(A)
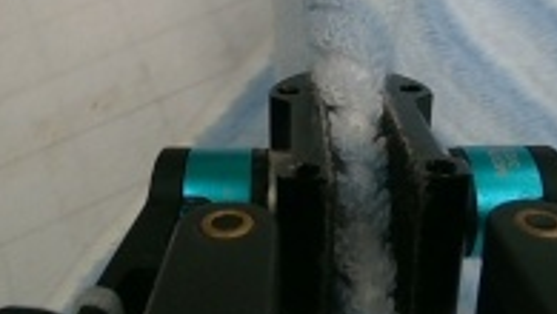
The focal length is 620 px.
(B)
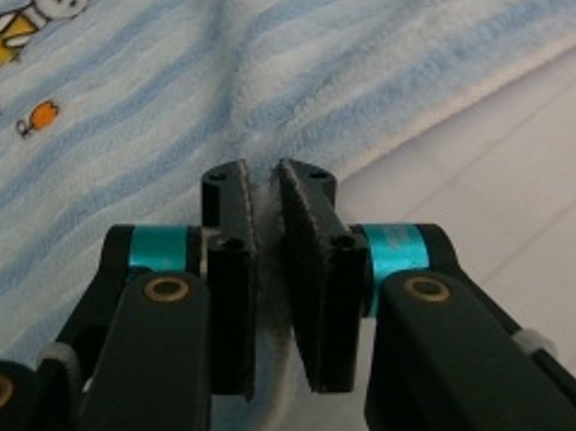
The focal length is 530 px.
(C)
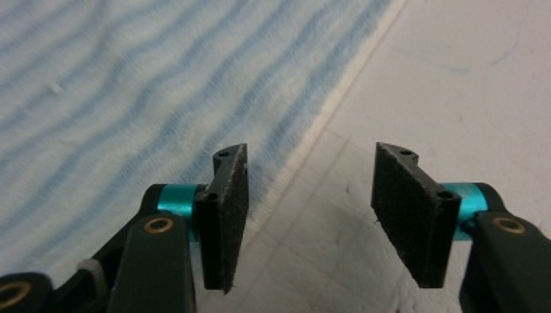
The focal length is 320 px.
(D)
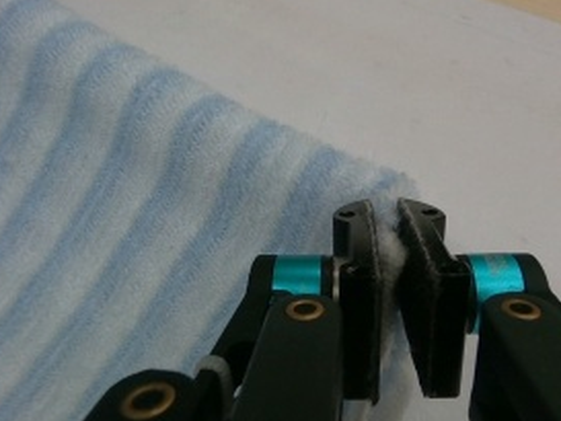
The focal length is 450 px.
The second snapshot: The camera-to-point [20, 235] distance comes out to 10 centimeters.
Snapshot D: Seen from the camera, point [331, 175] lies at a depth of 11 centimeters.
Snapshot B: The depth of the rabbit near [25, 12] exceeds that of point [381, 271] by 5 centimeters.
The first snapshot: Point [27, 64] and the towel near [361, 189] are 12 centimeters apart.
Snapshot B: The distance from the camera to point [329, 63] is 12 centimeters.
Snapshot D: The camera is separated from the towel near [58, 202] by 15 centimeters.
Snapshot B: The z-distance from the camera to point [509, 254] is 12 centimeters.
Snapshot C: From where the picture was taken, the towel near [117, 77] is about 14 centimeters away.
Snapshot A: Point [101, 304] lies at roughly 7 centimeters from the camera.
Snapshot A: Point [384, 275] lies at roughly 9 centimeters from the camera.
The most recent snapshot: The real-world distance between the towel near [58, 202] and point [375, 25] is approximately 16 centimeters.
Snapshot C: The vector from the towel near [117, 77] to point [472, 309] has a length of 15 centimeters.
